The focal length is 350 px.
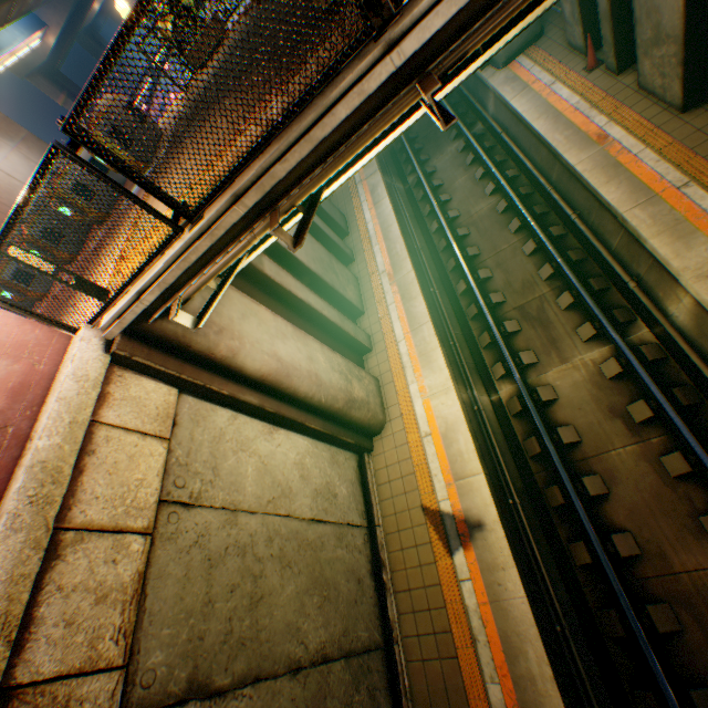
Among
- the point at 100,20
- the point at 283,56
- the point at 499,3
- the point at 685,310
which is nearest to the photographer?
the point at 499,3

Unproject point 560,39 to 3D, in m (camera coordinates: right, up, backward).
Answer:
(6.15, 9.38, -10.55)

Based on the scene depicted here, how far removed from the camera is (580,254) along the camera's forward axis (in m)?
8.70

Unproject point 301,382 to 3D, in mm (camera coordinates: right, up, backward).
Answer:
(-1005, -539, -6770)

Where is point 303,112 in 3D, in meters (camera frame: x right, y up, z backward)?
(-0.45, 2.17, -3.18)

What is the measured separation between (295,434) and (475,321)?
5852mm

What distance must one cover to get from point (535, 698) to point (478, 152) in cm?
1385

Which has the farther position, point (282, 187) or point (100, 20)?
point (100, 20)

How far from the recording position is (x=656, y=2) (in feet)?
21.0

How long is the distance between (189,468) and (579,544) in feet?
22.3

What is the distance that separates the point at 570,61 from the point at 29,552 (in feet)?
49.4

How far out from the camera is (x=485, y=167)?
11812mm

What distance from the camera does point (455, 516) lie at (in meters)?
6.89

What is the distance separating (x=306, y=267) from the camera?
362 inches

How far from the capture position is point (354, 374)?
8516 millimetres

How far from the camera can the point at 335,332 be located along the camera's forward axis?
363 inches

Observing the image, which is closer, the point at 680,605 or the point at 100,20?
the point at 680,605

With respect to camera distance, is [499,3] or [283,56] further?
[283,56]

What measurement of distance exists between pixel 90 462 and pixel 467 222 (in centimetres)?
1146

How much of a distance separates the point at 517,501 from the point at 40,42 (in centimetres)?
5050

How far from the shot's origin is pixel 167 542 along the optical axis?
4.38m

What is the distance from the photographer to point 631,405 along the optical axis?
683cm

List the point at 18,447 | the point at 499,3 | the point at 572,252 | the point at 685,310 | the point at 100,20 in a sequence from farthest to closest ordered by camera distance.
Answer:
the point at 100,20 → the point at 572,252 → the point at 685,310 → the point at 18,447 → the point at 499,3
